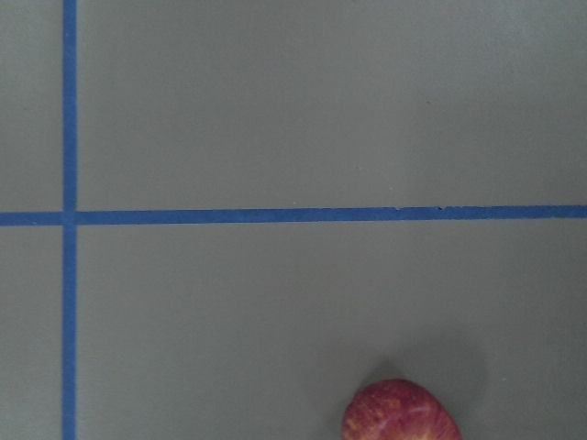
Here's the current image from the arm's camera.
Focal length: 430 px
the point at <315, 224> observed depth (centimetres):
31
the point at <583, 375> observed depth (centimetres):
31
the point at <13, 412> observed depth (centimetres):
30
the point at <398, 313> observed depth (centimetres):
31
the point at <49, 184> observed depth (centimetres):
30
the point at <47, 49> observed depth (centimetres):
30
